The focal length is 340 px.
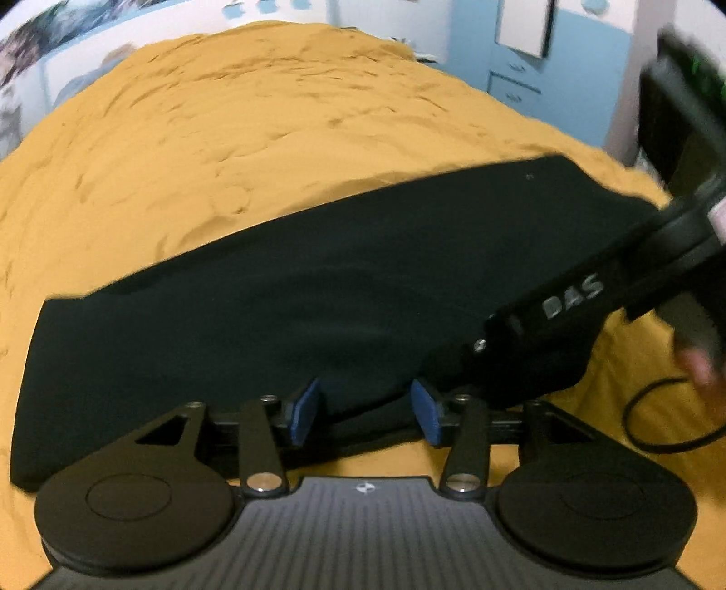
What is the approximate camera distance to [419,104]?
1.951 ft

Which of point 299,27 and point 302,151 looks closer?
point 302,151

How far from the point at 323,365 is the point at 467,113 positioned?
1.983 feet

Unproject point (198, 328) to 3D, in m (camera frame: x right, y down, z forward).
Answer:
(-0.103, 0.018, 0.195)

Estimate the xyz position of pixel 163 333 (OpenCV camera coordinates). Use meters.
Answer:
(-0.129, 0.022, 0.193)

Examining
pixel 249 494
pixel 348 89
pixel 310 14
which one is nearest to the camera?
pixel 249 494

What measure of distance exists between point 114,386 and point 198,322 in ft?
0.239

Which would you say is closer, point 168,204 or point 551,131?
point 168,204

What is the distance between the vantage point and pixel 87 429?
5.66 inches

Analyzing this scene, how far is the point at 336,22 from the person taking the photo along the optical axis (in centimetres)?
136.8

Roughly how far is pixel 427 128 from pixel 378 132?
0.077m

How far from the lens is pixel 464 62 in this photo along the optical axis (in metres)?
1.650

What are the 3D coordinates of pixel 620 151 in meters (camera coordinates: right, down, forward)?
(1.205, -0.698, 1.120)

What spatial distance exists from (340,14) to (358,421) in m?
2.026

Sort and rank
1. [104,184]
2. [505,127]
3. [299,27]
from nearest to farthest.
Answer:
[104,184]
[505,127]
[299,27]

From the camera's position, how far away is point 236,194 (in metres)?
0.343

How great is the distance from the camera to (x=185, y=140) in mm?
487

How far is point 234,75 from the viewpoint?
0.841 m

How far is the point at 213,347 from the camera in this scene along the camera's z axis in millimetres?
187

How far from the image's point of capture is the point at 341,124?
47.2 cm

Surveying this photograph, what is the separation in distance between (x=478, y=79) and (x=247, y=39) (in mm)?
1356

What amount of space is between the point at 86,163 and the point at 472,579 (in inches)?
32.59

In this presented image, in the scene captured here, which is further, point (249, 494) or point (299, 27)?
point (299, 27)
